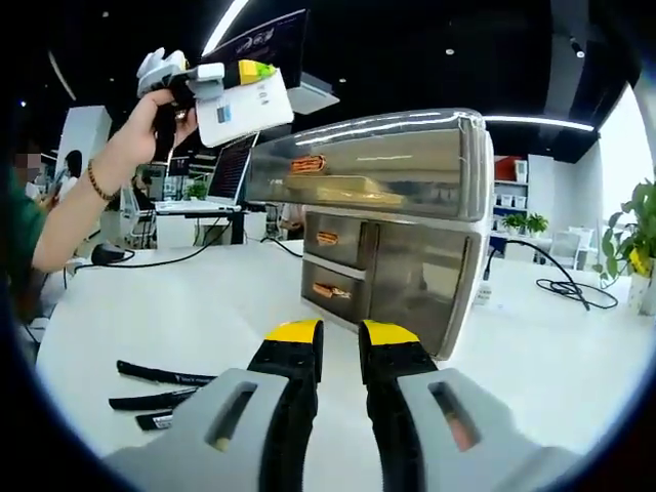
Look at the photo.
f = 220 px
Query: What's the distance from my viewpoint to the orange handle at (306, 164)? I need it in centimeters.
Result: 15 centimeters
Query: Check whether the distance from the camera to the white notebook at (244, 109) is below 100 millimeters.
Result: no
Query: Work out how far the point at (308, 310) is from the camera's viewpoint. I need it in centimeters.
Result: 29 centimeters
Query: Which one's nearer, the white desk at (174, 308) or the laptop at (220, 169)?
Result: the white desk
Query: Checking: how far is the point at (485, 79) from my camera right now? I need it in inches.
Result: 76 inches
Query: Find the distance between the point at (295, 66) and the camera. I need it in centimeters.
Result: 52 centimeters
